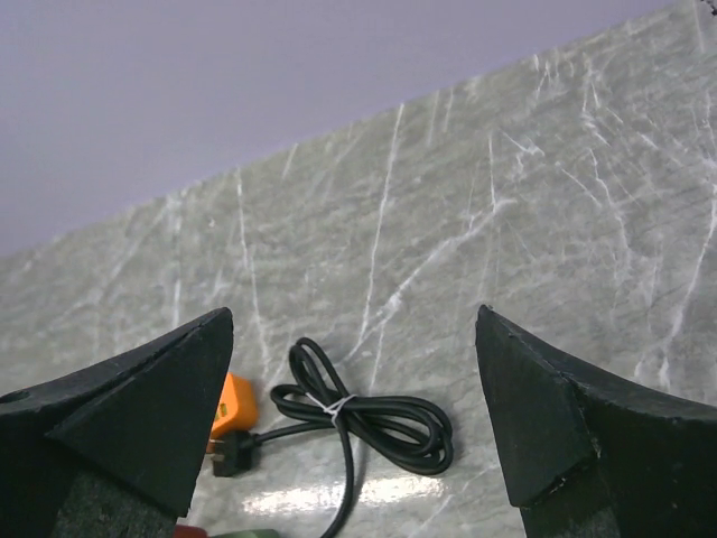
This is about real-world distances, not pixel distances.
need distance point <233, 473> to point <457, 213>
Answer: 31.5 cm
Given point <474, 396> and point <317, 361>, return the one closer to the camera.
Answer: Point <474, 396>
Quick one: depth of point <233, 473>?
Answer: 37.7 cm
Is the camera more than 64 cm away from point <457, 213>?
Answer: No
Roughly how far is point <201, 280> from point <317, 361> in the actual scene?
Answer: 20.4 cm
does point <179, 249> exceed 95 cm in distance from the camera
Answer: No
Can you tell how far point <661, 193> is from the camera?
Answer: 37.0 cm
What's the distance to point <201, 280> from the camera position?
Answer: 53.1 cm
